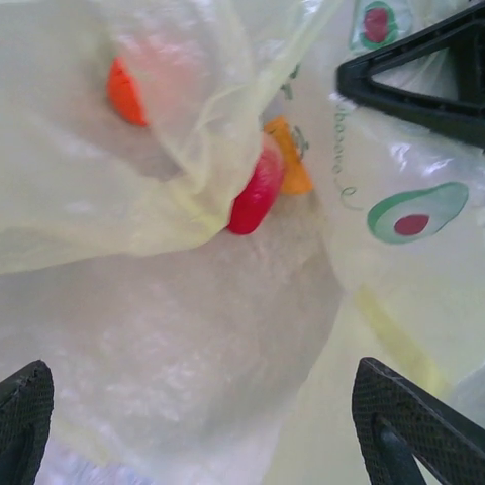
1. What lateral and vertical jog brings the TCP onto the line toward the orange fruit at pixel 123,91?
Roughly 5.7 cm to the left and 3.9 cm up.
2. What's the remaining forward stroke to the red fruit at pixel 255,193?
18.5 cm more.
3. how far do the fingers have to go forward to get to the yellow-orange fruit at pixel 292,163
Around 20.8 cm to go.
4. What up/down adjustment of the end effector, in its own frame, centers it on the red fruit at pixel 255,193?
The gripper's vertical error to the red fruit at pixel 255,193, expressed in its own frame, is 2.0 cm down.
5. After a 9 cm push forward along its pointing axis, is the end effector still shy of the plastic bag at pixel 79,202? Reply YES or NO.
YES.
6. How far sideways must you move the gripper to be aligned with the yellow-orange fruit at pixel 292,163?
6.5 cm to the right, more or less.
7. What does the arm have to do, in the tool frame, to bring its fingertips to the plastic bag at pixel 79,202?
In the end effector's own frame, reaching the plastic bag at pixel 79,202 takes a move of 8.2 cm to the left, 2.5 cm down and 18.1 cm forward.
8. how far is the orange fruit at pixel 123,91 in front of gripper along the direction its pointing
It's 23.9 cm.
